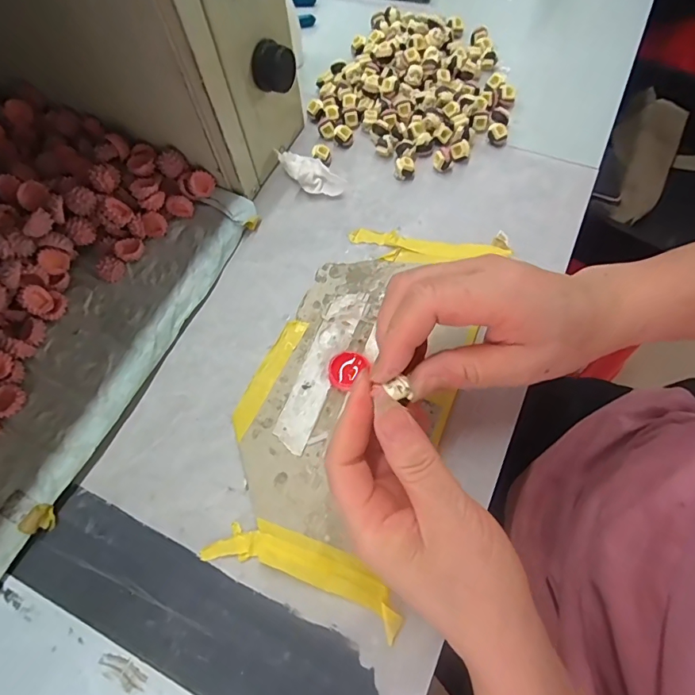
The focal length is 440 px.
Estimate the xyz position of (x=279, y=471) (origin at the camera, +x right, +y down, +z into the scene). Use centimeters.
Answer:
(-4.1, 7.6, 26.9)

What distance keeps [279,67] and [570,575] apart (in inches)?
16.32

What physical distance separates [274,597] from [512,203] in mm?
323

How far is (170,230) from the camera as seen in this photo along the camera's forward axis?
1.129ft

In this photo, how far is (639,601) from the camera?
263mm

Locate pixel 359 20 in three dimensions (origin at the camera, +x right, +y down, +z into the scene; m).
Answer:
(0.013, -0.341, 0.460)

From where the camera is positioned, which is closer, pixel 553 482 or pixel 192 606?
pixel 192 606

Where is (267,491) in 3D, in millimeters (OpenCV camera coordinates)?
(-48, 86, 264)

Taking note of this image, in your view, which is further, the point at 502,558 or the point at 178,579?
the point at 178,579

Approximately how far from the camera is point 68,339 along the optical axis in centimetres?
30.9

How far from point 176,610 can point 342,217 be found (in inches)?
11.33

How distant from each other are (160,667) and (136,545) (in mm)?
64

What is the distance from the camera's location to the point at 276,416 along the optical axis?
0.288 meters

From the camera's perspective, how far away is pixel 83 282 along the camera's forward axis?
1.078 feet

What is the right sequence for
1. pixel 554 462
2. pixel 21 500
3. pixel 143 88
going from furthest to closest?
1. pixel 554 462
2. pixel 143 88
3. pixel 21 500

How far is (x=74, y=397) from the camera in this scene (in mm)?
287

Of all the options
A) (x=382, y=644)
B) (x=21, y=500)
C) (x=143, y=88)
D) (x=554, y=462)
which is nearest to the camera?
(x=382, y=644)

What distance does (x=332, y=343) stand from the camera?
30.4 centimetres

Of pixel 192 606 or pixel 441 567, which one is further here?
pixel 192 606

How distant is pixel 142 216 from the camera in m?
0.332

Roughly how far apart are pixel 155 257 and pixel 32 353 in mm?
106

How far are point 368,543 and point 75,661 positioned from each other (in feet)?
0.574

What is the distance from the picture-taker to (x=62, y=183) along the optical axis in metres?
0.322
